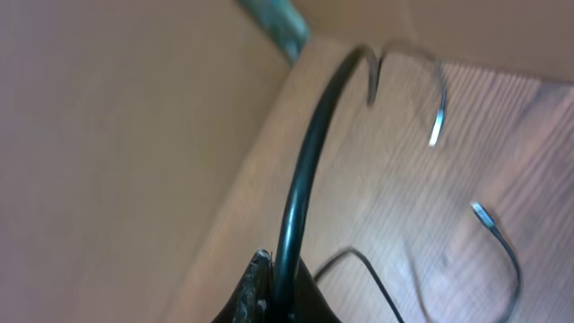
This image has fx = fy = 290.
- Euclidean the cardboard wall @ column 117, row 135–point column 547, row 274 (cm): 55.1
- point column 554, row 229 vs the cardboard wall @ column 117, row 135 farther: cardboard wall @ column 117, row 135
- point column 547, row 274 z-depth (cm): 31.4
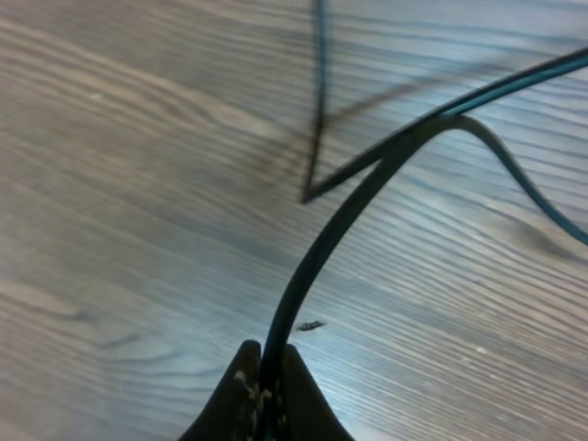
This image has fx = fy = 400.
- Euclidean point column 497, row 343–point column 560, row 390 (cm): 4.8
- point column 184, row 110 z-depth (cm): 22.5
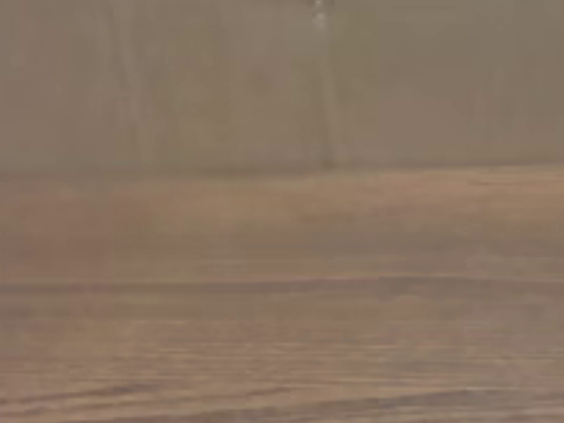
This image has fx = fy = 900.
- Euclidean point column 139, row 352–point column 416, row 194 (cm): 21.8
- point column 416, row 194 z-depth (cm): 60.3
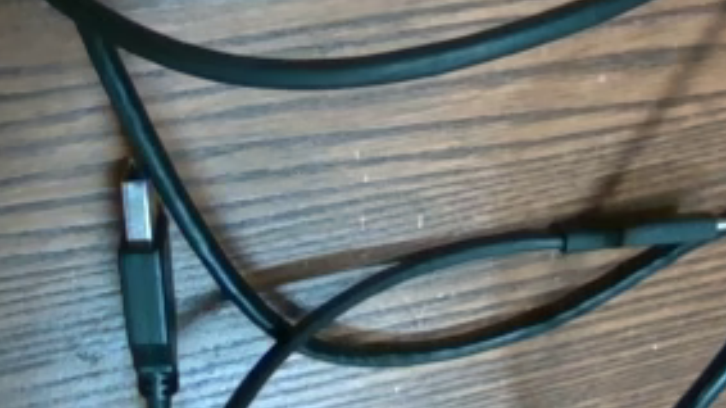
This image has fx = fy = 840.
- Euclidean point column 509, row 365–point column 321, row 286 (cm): 5.5
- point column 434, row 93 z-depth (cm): 17.0
